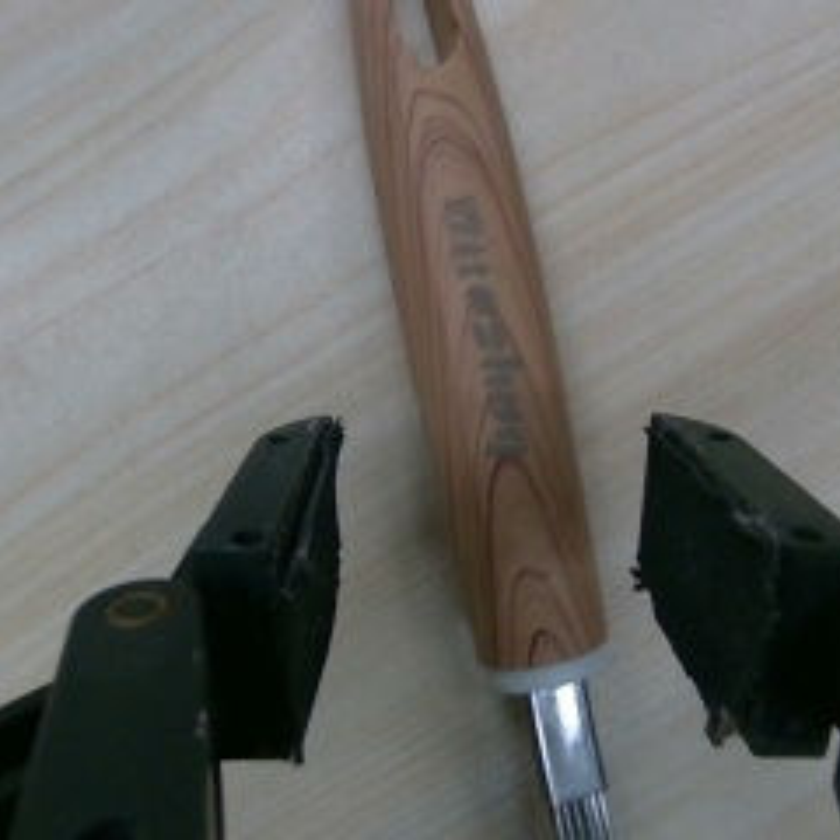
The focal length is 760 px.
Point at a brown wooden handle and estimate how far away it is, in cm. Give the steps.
Pixel: (453, 211)
Edges: (425, 73), (544, 667)
Size in the image = √((544 − 425)² + (667 − 73)²) = 606 px
True size ≈ 9.4 cm
Distance from the camera = focal length × true size / size in the image = 760 × 9.4 / 606 = 11.8 cm
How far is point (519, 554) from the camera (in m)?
0.12
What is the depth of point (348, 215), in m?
0.13
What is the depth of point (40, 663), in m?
0.13
